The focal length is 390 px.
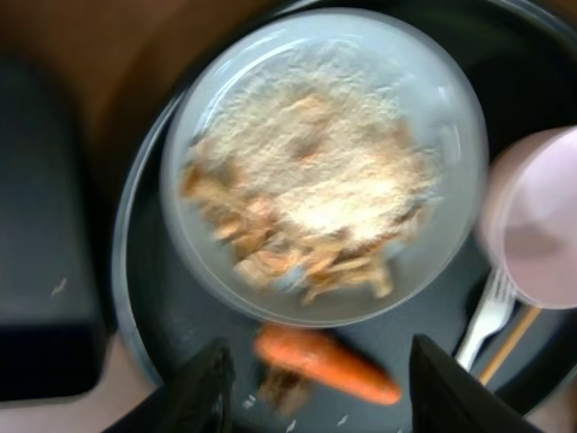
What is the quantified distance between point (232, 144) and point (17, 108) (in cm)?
11.6

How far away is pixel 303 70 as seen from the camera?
21.8cm

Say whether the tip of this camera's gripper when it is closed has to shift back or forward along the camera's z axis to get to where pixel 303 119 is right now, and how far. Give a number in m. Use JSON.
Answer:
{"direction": "forward", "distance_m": 0.126}

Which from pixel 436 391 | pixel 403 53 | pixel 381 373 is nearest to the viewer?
pixel 436 391

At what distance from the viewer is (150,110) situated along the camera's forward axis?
230mm

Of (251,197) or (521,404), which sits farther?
(521,404)

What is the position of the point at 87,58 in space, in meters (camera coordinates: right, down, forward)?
(-0.108, -0.085, 0.220)

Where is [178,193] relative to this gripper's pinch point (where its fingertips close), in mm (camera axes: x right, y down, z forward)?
(-70, -47, 133)

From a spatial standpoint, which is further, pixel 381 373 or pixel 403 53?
pixel 381 373

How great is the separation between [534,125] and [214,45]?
0.684 ft

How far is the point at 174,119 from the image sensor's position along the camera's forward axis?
21.4cm

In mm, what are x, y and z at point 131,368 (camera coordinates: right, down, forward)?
(-108, 105, 279)

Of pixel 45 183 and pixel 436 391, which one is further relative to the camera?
pixel 45 183

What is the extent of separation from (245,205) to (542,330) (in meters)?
0.263

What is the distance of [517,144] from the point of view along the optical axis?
0.786 feet

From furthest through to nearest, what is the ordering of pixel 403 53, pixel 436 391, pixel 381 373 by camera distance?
pixel 381 373
pixel 403 53
pixel 436 391

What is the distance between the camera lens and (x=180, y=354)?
0.278 metres

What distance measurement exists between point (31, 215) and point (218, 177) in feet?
0.370

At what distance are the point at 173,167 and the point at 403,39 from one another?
14.4cm

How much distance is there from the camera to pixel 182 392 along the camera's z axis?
2.68 inches

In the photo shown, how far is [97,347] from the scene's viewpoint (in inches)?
10.18

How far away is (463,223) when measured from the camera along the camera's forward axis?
245mm

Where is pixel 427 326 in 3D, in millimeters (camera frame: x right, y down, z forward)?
(106, 84, 287)

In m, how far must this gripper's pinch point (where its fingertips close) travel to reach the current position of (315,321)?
0.167

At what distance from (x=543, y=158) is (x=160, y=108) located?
0.245 meters

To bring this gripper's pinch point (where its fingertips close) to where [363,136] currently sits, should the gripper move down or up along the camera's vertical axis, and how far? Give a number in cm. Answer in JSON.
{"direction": "up", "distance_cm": 8.1}

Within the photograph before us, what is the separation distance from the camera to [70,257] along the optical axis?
0.251m
